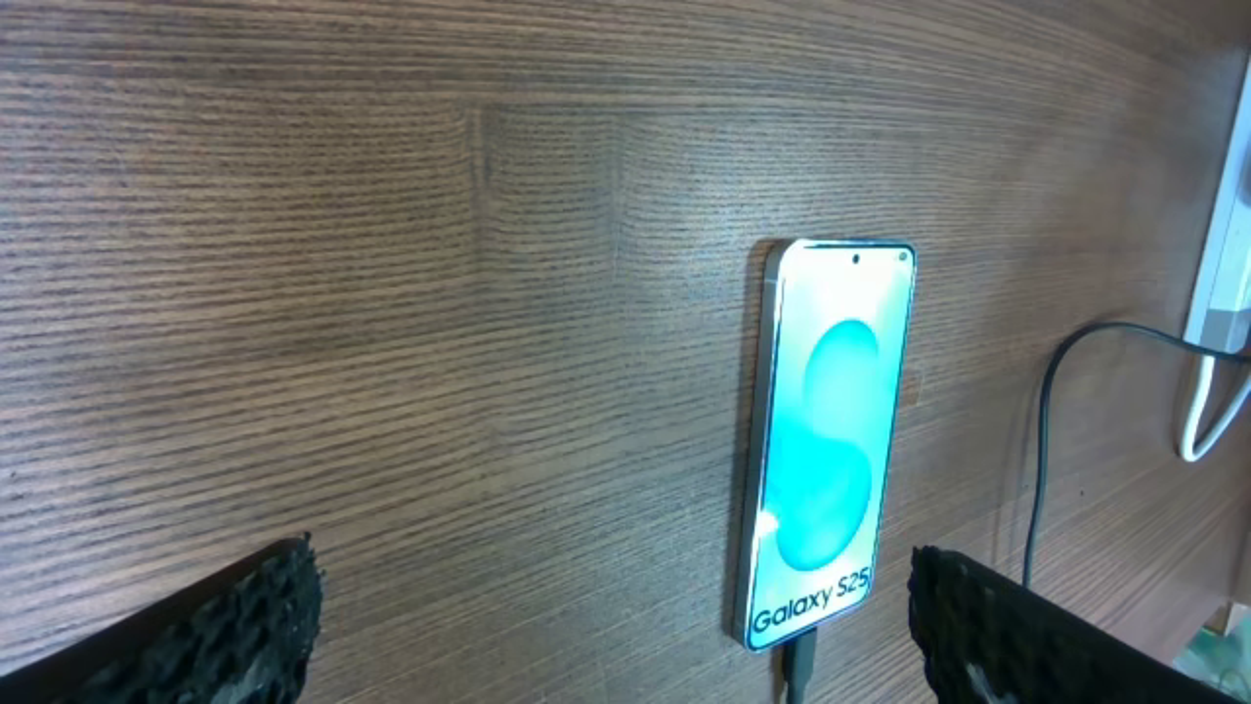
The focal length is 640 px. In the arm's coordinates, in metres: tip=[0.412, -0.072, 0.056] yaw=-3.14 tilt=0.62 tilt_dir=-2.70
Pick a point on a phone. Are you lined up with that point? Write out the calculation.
Phone: pixel (835, 309)
Spot straight below the gripper: (462, 441)
Offset right in the image ≈ 0.123 m
Offset up in the image ≈ 0.025 m
Image right, in the arm's axes = (cos(yaw), sin(yaw)) = (cos(-3.14), sin(-3.14)) = (-1.000, -0.002)
Image up, in the arm's axes = (-sin(yaw), cos(yaw)) = (0.002, -1.000)
Move = offset right × image right + offset up × image up = 0.123 × (-1.000, -0.002) + 0.025 × (0.002, -1.000) = (-0.123, -0.025) m
New position = tip + move = (0.412, -0.072) + (-0.123, -0.025) = (0.289, -0.097) m
Length of the move = √((-0.123)² + (-0.025)²) = 0.126 m
Lined up (within 0.02 m)? 0.126 ≥ 0.02, so no
